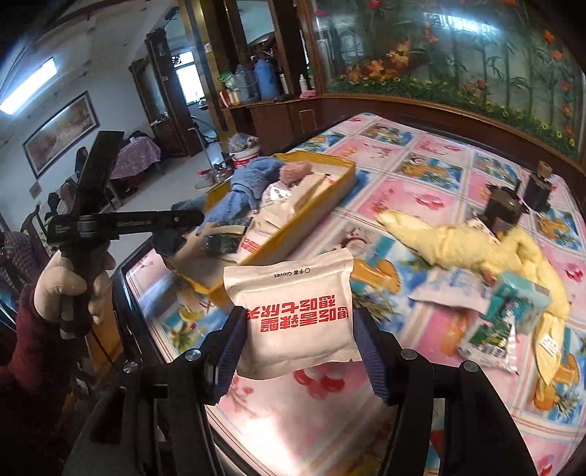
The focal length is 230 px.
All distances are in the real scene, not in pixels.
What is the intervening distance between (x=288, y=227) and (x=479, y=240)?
0.674ft

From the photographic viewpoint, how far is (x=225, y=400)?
0.553 ft

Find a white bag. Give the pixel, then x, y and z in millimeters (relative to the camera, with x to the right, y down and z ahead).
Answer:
(447, 293), at (134, 37, 169)

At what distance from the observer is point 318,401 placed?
0.16m

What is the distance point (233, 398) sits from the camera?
169 millimetres

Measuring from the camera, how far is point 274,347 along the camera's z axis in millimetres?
108

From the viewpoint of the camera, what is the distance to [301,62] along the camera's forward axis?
1.21m

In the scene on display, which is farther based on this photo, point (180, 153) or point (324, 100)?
point (180, 153)

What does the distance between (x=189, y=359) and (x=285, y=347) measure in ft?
0.17

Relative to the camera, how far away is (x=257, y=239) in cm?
28.8

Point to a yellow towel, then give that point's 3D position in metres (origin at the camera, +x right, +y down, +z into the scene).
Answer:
(465,245), at (0.166, -0.006, 0.179)

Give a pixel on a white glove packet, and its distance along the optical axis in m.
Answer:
(293, 311), 0.116 m

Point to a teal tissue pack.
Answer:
(520, 300)

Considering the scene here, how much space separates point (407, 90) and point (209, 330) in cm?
144.7

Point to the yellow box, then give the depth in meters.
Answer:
[300, 223], 0.267 meters

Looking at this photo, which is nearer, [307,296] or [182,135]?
[307,296]

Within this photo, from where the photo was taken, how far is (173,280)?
0.28 meters

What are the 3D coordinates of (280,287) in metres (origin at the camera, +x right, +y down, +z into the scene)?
(-0.010, 0.020, 0.127)

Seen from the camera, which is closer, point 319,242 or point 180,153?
point 319,242

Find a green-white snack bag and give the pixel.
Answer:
(491, 337)

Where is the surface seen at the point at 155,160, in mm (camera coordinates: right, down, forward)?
(-2234, -1444, 2801)

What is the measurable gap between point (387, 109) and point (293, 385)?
1422 mm

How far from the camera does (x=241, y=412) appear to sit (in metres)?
0.16
